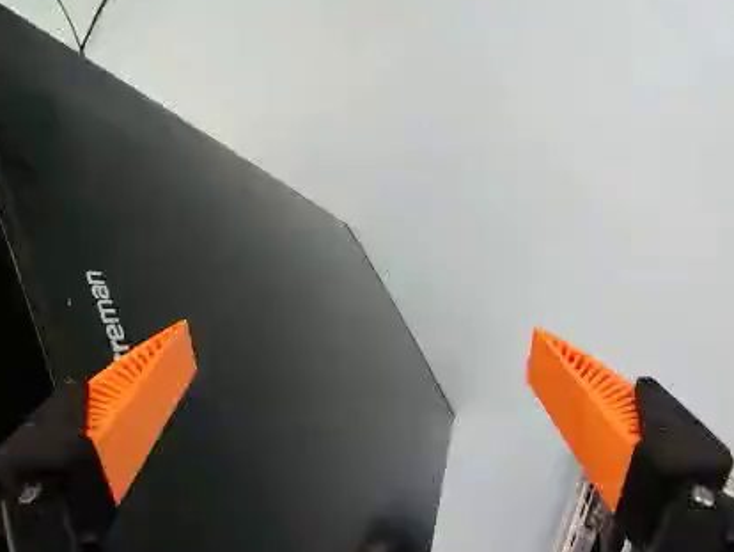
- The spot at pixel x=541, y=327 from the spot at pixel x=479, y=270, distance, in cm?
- ~16.0 centimetres
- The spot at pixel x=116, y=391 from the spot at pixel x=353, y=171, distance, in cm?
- ~86.8 centimetres
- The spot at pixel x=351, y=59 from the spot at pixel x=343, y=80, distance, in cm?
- ~5.7 centimetres
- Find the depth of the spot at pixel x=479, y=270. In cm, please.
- 87.4 centimetres from the camera.
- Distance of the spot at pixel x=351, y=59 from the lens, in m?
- Roughly 0.979 metres.
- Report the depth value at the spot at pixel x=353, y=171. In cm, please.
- I'd say 95.8 centimetres.
